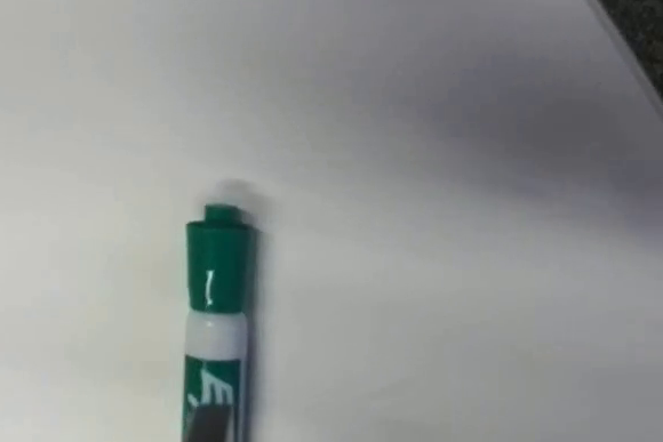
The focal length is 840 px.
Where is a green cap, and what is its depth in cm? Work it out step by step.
Location: (218, 236)
Opposite edges: (219, 205), (219, 313)
Apparent size = 313 - 205 = 108 px
Actual size: about 3.0 cm
Distance = focal length * actual size / apparent size = 840 * 3.0 / 108 = 23.3 cm
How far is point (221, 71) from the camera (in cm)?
22.7
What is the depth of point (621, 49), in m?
0.22
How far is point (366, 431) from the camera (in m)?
0.25
